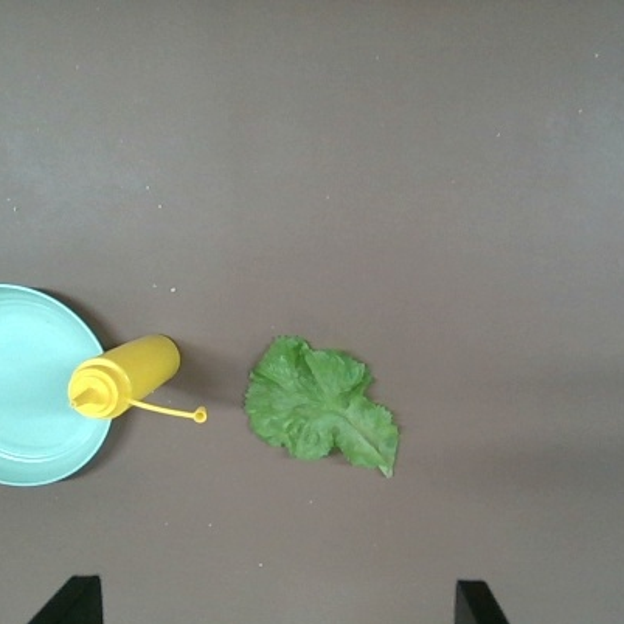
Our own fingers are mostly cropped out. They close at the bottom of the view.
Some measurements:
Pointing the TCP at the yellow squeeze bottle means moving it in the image up.
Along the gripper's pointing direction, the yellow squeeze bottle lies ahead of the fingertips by 10.9 inches.
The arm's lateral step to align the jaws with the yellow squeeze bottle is 5.6 inches to the left.
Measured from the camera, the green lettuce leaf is 22.6 inches away.
